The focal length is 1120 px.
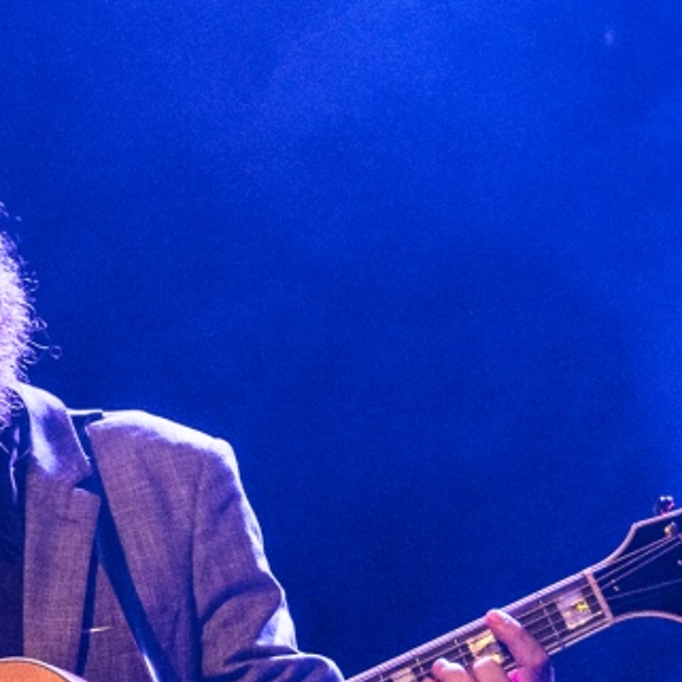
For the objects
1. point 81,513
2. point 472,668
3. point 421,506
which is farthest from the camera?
point 421,506

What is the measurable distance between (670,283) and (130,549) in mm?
2554

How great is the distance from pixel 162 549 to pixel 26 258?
77.4 inches

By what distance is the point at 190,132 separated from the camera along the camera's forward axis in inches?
176

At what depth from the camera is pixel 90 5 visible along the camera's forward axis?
451 cm

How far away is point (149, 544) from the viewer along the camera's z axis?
2.66m

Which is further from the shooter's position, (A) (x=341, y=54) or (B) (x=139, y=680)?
(A) (x=341, y=54)

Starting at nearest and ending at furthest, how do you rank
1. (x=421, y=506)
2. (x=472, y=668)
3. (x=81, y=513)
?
(x=472, y=668), (x=81, y=513), (x=421, y=506)

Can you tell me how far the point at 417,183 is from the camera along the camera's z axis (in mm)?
4478

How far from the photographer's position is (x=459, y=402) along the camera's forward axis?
14.1ft

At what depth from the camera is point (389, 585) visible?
414cm

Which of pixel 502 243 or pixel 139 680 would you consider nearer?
pixel 139 680

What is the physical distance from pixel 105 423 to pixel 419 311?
1.75 meters

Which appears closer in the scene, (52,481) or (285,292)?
(52,481)

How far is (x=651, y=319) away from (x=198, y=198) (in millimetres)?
1742

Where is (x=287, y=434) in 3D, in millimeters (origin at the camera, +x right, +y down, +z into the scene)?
(-201, 352, 4222)

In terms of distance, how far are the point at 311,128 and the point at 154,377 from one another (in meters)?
1.13

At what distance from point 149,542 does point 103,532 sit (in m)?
0.12

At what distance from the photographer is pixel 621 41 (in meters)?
4.63

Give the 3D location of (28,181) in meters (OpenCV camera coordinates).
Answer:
(-1.21, -0.61, 4.35)

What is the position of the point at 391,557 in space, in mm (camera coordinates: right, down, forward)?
(187, 802, 4158)

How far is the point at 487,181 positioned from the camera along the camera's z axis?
14.8ft

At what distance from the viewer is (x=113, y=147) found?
442 cm
